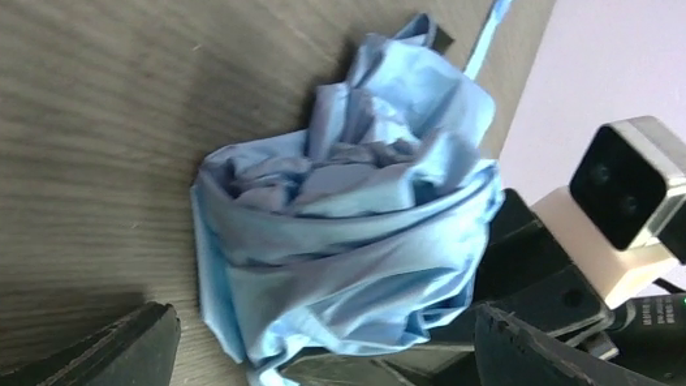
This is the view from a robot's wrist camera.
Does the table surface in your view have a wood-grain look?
Yes, the surface has a brownish-grey wood-grain pattern.

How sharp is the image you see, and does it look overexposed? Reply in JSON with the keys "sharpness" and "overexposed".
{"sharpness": "somewhat soft", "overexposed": false}

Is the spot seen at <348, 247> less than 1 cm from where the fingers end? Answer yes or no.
no

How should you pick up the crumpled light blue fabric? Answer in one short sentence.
Pinch a raised fold gently and lift slowly, so the fabric doesn't slip or snag on the dark hardware beside it.

